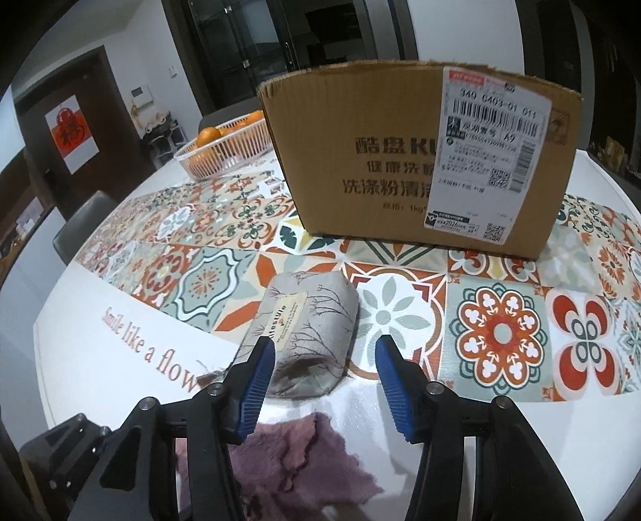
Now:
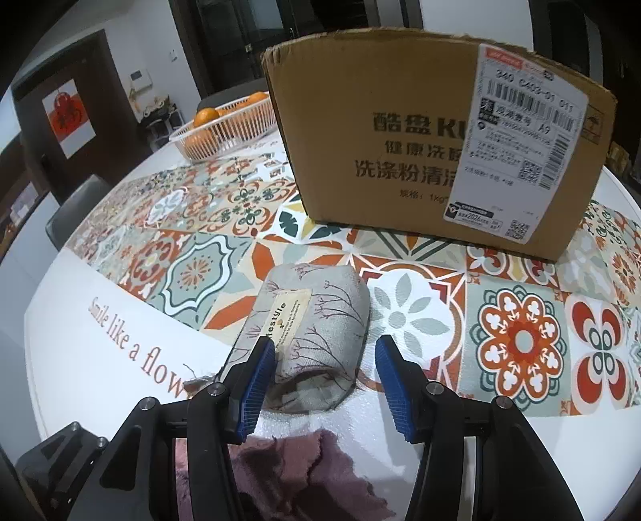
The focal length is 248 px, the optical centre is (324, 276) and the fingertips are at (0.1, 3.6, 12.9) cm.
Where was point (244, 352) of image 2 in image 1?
[249, 349]
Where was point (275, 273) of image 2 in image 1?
[277, 281]
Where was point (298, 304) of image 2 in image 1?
[296, 305]
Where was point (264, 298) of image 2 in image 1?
[267, 302]
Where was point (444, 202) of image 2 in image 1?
[423, 211]
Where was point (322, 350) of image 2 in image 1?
[315, 341]
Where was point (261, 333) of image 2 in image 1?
[264, 331]
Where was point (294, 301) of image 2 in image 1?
[293, 303]
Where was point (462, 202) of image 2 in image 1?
[439, 210]
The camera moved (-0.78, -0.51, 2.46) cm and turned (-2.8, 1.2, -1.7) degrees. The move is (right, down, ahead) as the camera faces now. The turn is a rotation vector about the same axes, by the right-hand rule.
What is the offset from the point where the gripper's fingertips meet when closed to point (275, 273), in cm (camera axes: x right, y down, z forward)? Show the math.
In image 1: (277, 281)
Lens distortion: small
Corrected for the turn = (277, 281) rotated by (2.8, -1.2, 1.7) degrees = (272, 267)
Parallax in y = 267 - 273 = -6 px, too small to triangulate
Depth by eye ≈ 17.4 cm
Right of the camera = (x - centre x) × depth / focal length = (275 - 324) × 17.4 / 248 = -3.4 cm
Down from the camera = (y - centre y) × depth / focal length = (273 - 276) × 17.4 / 248 = -0.2 cm
Offset = (right, down, depth) - fingertips = (-3.4, -0.2, 17.4) - (0.1, 3.6, 12.9) = (-3.5, -3.8, 4.5) cm
Between the fingers? no
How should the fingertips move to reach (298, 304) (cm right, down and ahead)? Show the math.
In image 1: (296, 305)
Lens distortion: small
Corrected for the turn = (296, 305) rotated by (2.8, -1.2, 1.7) degrees = (290, 292)
Parallax in y = 292 - 304 = -12 px
Pixels from centre = 292 - 276 = 16 px
Depth = (focal length × move down - pixels from centre × move ahead) / parallax = (248 × (-0.51) - 16 × 2.46) / (-12) = (-126.48 - 39.36) / (-12) = -165.84 / (-12) = 13.8 cm
Right of the camera = (x - centre x) × depth / focal length = (298 - 324) × 13.8 / 248 = -1.4 cm
Down from the camera = (y - centre y) × depth / focal length = (304 - 276) × 13.8 / 248 = 1.6 cm
Offset = (right, down, depth) - fingertips = (-1.4, 1.6, 13.8) - (0.1, 3.6, 12.9) = (-1.5, -2.0, 0.9) cm
Between the fingers? maybe
